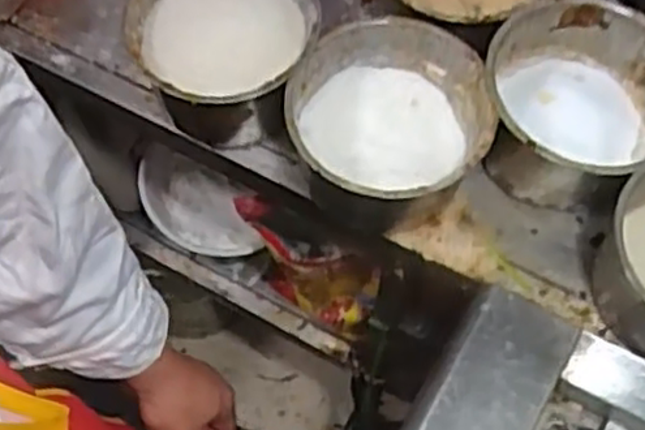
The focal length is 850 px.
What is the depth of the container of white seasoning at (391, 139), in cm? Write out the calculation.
Endpoints: (384, 16), (384, 235)
Physical size ≈ 17.4 cm
Size in pixels = 235 - 16 = 219 px
Depth = focal length · physical size / size in pixels = 850 · 17.4 / 219 = 67.5 cm
